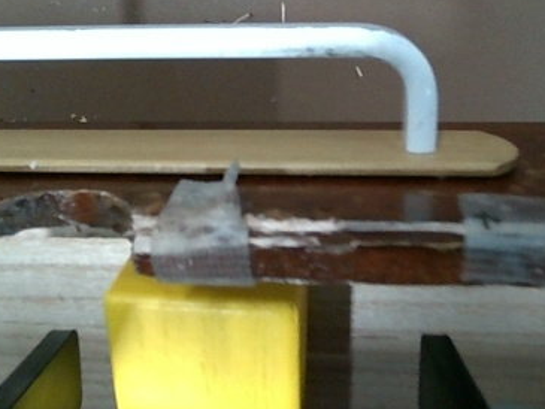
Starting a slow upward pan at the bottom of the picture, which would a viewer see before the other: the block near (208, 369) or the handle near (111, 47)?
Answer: the block
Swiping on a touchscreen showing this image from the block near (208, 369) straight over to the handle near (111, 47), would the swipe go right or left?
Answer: left
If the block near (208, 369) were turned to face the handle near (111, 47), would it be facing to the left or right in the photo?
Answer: left
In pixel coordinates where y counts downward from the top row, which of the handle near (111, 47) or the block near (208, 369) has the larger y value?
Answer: the block
